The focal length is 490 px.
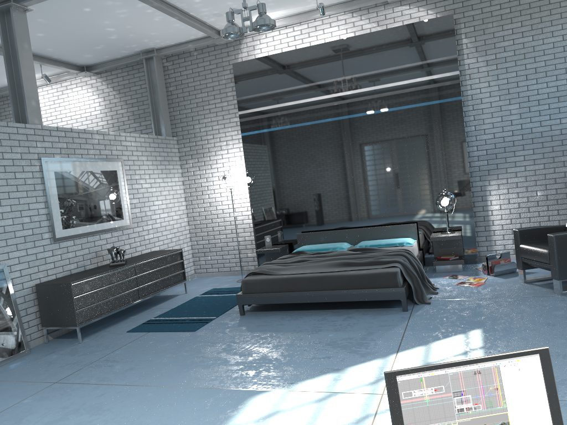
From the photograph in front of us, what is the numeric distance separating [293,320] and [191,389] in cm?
174

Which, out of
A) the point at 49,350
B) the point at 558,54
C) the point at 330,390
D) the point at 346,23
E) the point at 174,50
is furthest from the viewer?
the point at 174,50

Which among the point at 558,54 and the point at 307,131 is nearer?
the point at 558,54

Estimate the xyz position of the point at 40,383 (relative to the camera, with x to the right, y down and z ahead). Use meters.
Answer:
(-2.10, 1.48, 4.23)

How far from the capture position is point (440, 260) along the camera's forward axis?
6.68 meters

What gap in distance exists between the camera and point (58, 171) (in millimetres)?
6008

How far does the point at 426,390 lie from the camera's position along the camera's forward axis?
1.08m

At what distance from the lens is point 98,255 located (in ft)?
21.4

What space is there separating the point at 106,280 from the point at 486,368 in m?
5.42

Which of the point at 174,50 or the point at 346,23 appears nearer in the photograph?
the point at 346,23

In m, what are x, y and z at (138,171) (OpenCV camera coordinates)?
(-2.21, -0.63, 7.51)

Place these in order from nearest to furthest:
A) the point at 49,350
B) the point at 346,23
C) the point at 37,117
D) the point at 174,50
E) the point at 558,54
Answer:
the point at 49,350, the point at 37,117, the point at 558,54, the point at 346,23, the point at 174,50

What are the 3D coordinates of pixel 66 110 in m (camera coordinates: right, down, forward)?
(-4.15, -1.95, 9.38)

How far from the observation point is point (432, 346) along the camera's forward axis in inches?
157

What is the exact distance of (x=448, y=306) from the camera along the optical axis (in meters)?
5.03

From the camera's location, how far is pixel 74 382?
13.7 feet

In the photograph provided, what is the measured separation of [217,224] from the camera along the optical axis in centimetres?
849

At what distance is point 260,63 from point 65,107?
414 centimetres

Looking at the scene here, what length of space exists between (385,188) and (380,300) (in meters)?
2.59

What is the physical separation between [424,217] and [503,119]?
67.8 inches

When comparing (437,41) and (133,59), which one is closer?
(437,41)

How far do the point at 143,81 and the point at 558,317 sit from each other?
24.2 ft

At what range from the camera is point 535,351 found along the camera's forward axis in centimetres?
110
